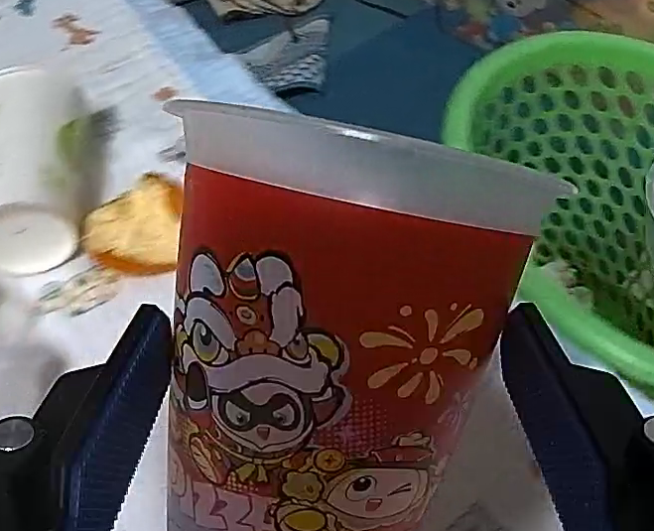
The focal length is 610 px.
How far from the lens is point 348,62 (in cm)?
84.6

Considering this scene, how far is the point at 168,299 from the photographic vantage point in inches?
10.37

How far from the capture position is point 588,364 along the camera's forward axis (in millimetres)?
231

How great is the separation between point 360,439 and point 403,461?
0.035ft

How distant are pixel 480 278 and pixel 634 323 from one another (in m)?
0.47

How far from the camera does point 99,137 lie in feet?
1.07

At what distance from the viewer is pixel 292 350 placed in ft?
0.31

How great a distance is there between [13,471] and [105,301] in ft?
0.65

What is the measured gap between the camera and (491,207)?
9.1cm

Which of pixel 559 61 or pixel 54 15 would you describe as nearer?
pixel 559 61

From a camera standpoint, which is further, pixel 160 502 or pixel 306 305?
pixel 160 502

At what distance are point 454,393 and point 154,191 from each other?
0.650 ft

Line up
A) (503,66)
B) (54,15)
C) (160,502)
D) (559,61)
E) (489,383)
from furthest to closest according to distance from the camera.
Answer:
(54,15), (559,61), (503,66), (489,383), (160,502)

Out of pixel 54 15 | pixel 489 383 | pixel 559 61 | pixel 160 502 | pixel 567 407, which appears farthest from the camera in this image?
pixel 54 15

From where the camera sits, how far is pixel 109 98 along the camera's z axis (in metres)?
0.35

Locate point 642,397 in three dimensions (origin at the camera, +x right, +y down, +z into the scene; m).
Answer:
(0.128, 0.059, 0.224)

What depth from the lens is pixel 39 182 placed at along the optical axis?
242mm

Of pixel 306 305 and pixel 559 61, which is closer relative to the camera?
pixel 306 305

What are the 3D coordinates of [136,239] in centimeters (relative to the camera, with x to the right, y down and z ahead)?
(-8.4, -1.0, 26.2)

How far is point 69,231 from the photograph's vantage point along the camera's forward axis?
25.6cm

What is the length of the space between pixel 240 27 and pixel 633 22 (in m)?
0.59

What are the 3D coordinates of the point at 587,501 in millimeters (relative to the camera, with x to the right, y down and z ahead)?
(36, 35, 78)

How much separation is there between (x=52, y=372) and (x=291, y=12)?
2.623 feet
